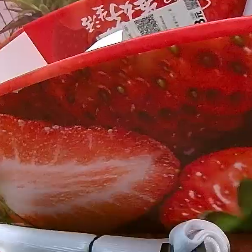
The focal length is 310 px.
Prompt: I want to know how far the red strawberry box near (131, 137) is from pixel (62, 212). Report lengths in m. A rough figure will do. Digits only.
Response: 0.10

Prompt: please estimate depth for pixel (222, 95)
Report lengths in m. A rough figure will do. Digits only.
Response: 0.12

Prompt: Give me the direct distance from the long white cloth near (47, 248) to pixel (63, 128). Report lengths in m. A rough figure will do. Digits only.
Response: 0.08

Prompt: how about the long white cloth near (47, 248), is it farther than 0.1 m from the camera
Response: yes

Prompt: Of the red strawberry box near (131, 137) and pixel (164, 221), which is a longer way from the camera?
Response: pixel (164, 221)

